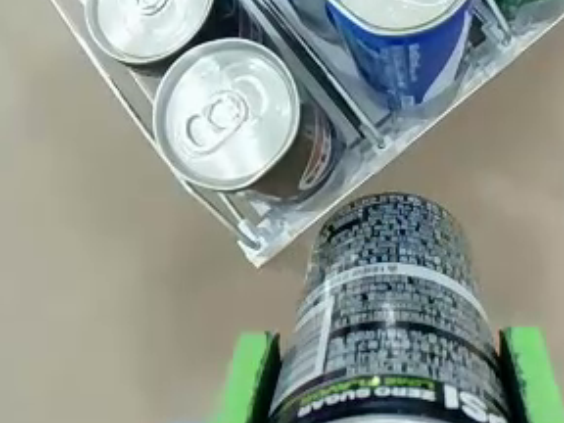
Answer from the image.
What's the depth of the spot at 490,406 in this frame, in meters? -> 0.113 m
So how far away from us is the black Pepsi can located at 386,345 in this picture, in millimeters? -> 123 mm
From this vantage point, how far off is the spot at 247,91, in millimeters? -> 236 mm
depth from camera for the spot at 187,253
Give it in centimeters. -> 37.0 cm
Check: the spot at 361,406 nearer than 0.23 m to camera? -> yes
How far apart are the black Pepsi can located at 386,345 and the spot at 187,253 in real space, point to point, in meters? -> 0.257 m
